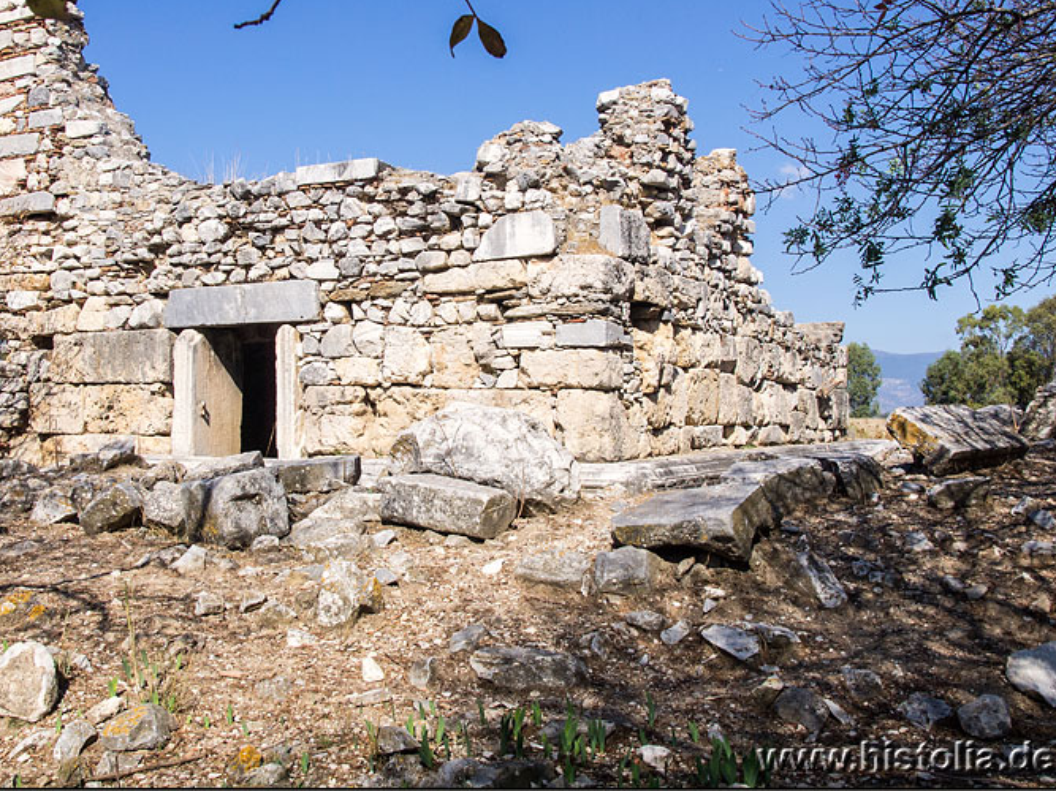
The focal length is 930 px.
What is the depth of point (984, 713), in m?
3.568
